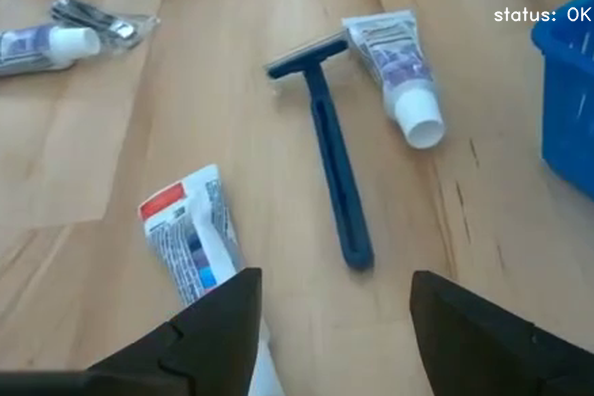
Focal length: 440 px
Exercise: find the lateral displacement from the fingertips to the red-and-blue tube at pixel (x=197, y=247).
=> Left 1.9 inches.
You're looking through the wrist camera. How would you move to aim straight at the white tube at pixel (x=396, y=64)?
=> Right 1.1 inches, then up 1.9 inches.
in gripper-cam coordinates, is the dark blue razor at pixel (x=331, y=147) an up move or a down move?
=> Up.
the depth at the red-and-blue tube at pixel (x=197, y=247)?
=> 5.9 inches.
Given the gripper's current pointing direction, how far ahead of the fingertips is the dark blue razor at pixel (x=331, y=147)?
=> 3.3 inches.
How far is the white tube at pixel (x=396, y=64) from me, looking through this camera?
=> 7.2 inches.
